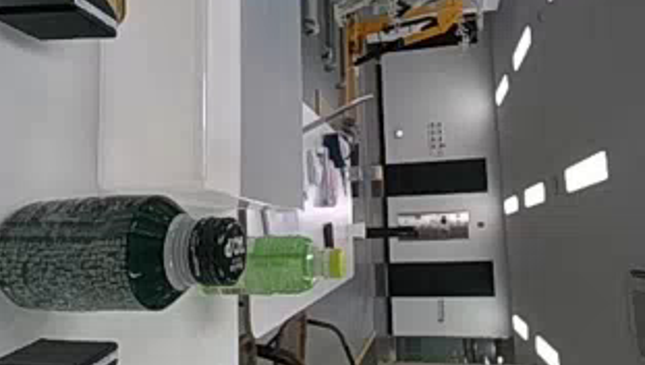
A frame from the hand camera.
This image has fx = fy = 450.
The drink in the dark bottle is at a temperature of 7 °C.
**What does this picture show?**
It shows a sideways view of an indoor room with bottles on white surfaces in the foreground and orange machinery in the background.

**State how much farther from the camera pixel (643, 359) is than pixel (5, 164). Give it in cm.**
308 cm

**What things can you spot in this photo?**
I can see a dark bottle, a green bottle, white tabletops, some orange equipment, a wall with dark panels and ceiling lights.

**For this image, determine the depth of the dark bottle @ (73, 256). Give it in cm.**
23 cm

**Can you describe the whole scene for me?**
The view is turned on its side and shows a room with white surfaces, where a dark bottle with a black cap stands near a green one with a yellow-green cap. Behind them are a cluttered table, orange equipment and a pale wall with dark panels. Bright lights shine from a grey ceiling.

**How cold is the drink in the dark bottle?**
7 °C

